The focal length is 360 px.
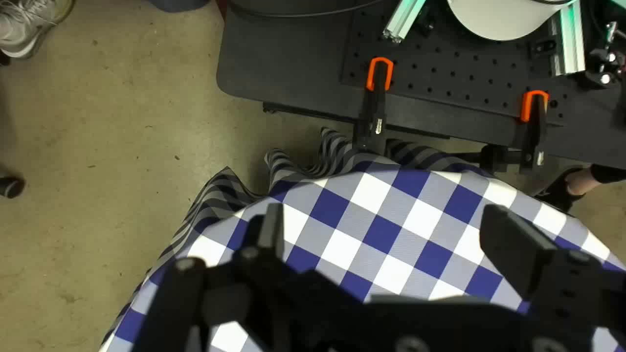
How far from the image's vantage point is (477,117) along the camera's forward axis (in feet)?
1.583

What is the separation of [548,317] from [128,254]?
1.490 metres

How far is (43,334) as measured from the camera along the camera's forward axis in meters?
1.355

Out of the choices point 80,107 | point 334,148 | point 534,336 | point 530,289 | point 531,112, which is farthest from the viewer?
point 80,107

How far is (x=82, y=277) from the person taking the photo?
1.347 metres

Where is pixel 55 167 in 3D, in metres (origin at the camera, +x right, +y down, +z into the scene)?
(-0.944, -0.034, 1.311)

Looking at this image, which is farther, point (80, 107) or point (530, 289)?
point (80, 107)

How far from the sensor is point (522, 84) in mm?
473

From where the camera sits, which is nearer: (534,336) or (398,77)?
(534,336)

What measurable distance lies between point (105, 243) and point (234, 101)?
0.715 metres

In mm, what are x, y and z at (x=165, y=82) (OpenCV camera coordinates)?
(-538, -344, 1301)

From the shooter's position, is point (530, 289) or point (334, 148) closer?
point (530, 289)

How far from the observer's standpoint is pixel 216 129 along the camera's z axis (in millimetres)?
1318

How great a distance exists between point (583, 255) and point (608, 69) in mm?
479

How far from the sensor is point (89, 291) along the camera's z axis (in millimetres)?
1352

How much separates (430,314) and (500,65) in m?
0.471

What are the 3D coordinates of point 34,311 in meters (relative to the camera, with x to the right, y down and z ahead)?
(-1.045, 0.504, 1.344)

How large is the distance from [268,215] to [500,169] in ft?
1.547

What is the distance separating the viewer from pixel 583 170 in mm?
1181

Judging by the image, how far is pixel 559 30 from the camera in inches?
17.51

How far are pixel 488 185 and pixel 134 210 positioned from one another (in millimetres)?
1240

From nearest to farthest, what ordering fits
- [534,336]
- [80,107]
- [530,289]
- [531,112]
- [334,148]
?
[534,336] < [530,289] < [531,112] < [334,148] < [80,107]

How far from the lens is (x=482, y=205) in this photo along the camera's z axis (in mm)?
496
